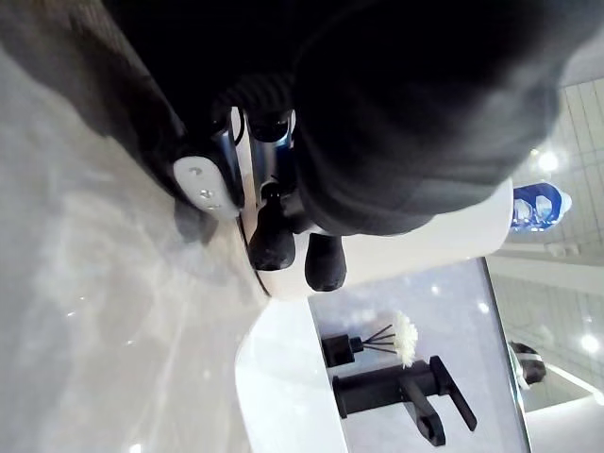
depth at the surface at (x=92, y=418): 6.7 centimeters
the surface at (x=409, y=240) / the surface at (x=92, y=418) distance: 16.6 centimeters
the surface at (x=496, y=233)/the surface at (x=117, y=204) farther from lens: the surface at (x=496, y=233)
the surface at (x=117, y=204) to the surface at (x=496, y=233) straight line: 20.1 centimeters
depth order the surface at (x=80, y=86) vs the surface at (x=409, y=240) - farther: the surface at (x=409, y=240)
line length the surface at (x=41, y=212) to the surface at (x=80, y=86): 3.5 centimeters
